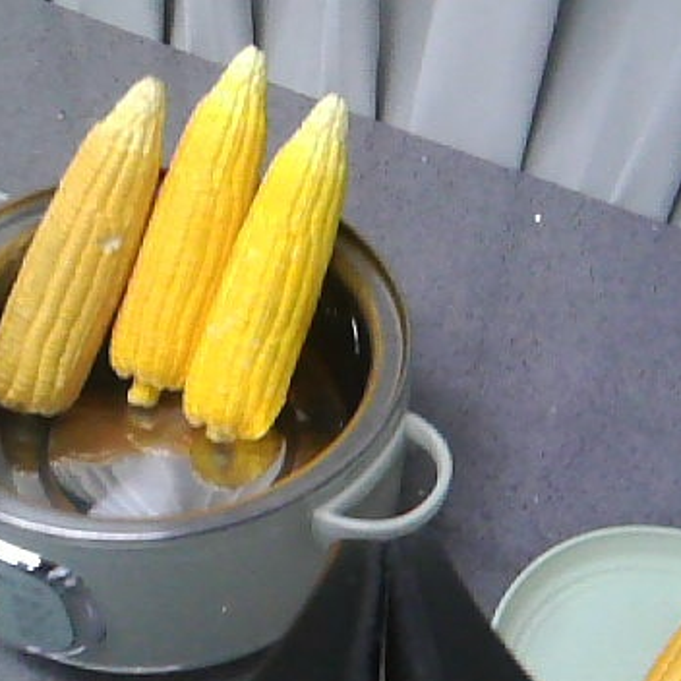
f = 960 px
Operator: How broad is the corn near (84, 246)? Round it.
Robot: Just about 4 cm.
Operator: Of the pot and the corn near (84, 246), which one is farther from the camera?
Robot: The corn is the more distant one.
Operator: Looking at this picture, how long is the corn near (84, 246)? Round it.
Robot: close to 18 cm
